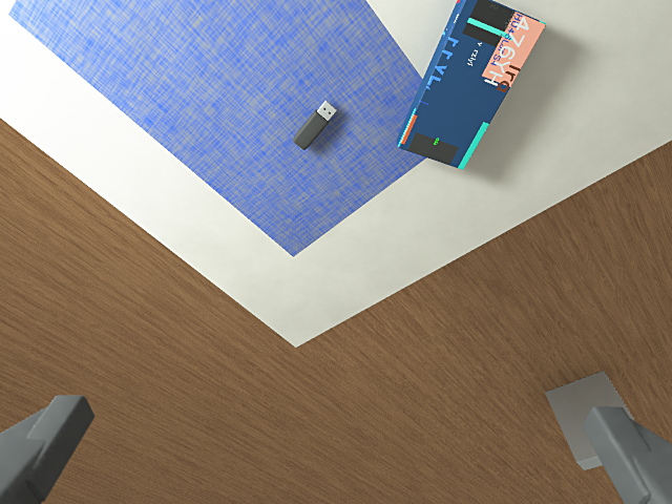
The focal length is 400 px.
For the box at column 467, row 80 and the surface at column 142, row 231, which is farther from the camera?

the surface at column 142, row 231

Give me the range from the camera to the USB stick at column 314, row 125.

34.4 cm

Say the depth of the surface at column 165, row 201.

40.2 cm

